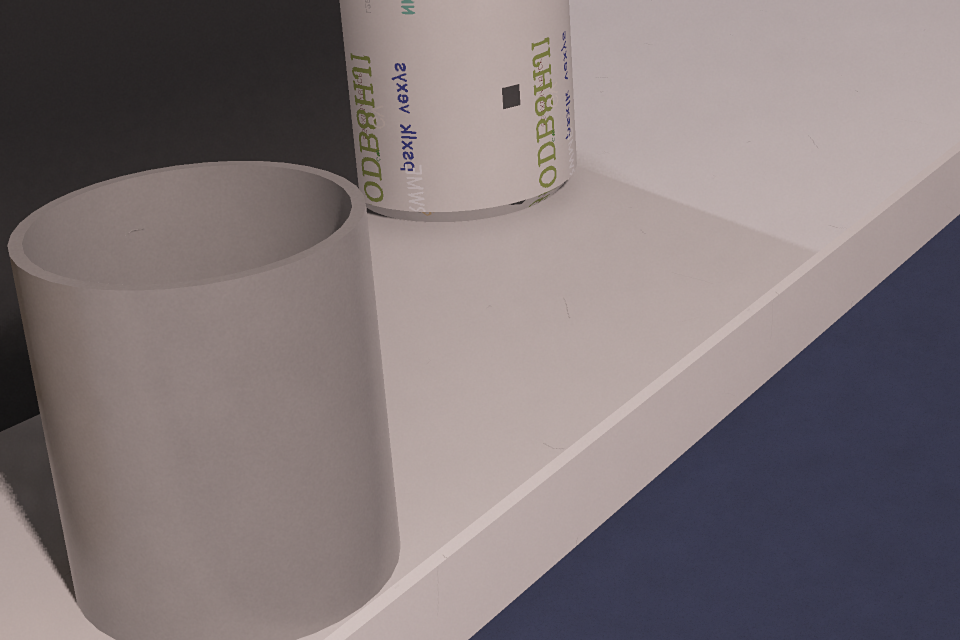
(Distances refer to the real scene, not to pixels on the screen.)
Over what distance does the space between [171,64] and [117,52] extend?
0.02 metres

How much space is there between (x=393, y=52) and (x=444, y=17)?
0.02 meters

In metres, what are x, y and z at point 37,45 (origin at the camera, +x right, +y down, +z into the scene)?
(-0.117, -0.072, 0.454)

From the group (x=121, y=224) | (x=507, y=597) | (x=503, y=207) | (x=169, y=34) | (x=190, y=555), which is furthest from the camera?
(x=503, y=207)

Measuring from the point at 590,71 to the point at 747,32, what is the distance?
8.9 cm

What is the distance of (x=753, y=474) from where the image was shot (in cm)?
182.2

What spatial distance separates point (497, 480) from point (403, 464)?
27 millimetres

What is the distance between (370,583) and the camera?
0.38 m

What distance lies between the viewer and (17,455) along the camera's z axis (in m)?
0.46

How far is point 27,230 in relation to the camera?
371mm

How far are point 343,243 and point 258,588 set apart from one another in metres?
0.08

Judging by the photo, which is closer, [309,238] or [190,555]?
[190,555]

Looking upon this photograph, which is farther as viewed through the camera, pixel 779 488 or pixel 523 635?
pixel 779 488

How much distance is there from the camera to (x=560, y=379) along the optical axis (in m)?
0.48

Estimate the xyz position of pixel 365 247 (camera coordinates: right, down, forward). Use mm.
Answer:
(-24, -15, 366)

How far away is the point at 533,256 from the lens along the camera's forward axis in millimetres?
564

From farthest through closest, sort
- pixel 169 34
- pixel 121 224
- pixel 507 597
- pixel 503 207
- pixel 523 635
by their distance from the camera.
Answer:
pixel 523 635 → pixel 503 207 → pixel 169 34 → pixel 507 597 → pixel 121 224

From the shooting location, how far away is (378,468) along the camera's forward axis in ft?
1.25

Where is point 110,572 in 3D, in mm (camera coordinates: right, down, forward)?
(-79, 54, 369)

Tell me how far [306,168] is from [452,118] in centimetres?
18.6

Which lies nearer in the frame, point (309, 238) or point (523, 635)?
point (309, 238)

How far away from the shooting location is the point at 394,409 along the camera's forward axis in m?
0.47

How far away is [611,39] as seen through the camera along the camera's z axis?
80.0 centimetres
